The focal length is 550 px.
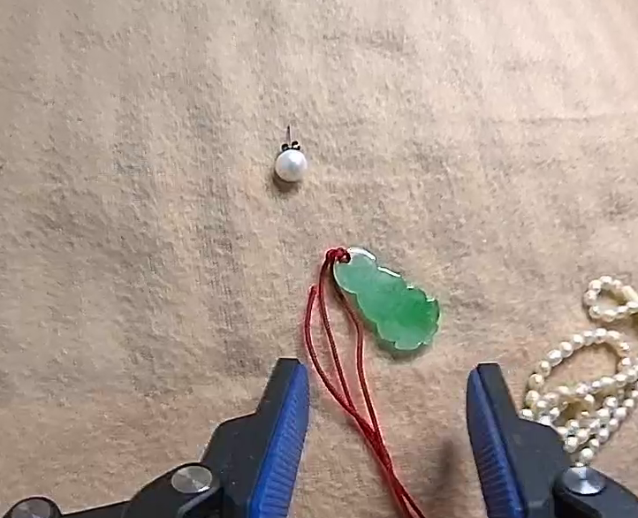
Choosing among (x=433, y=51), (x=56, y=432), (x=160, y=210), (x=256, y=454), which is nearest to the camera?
(x=256, y=454)

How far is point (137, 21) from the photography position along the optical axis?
0.507 feet

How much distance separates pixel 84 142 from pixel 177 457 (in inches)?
3.38

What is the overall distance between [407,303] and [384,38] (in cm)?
9.0

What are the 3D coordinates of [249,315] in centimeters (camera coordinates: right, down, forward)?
(-1.7, 1.4, 13.2)

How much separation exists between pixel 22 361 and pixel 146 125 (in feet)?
0.233

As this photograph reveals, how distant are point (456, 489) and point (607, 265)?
8.6 cm

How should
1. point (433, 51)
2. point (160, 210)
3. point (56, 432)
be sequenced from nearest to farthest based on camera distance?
1. point (56, 432)
2. point (160, 210)
3. point (433, 51)

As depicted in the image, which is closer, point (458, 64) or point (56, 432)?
point (56, 432)

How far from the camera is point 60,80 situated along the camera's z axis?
0.470ft

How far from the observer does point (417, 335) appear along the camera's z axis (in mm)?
136

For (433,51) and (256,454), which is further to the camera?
(433,51)

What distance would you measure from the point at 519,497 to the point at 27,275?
0.120 m

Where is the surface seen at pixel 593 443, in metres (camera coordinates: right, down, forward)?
(0.075, 0.053, 0.132)

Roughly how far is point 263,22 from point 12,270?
10.6cm

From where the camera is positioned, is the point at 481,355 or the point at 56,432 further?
the point at 481,355

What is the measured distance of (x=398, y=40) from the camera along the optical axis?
17.0 cm

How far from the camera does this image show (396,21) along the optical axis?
0.173 m

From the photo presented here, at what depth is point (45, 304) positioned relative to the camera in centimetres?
12.3

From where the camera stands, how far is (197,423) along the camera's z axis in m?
0.121

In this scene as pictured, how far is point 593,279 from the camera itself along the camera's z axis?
6.02 inches

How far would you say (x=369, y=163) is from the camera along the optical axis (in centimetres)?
15.2

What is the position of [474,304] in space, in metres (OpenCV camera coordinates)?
(0.042, 0.012, 0.143)
